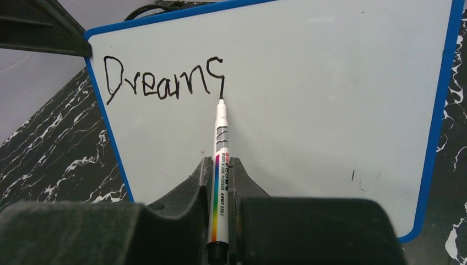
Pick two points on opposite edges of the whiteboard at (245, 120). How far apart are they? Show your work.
True span ≈ 29.5 cm
Endpoints: (104, 120), (440, 120)
Span in pixels = 440 − 104 = 336 px
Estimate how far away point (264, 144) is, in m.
0.209
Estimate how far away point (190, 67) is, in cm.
20.4
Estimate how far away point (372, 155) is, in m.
0.186
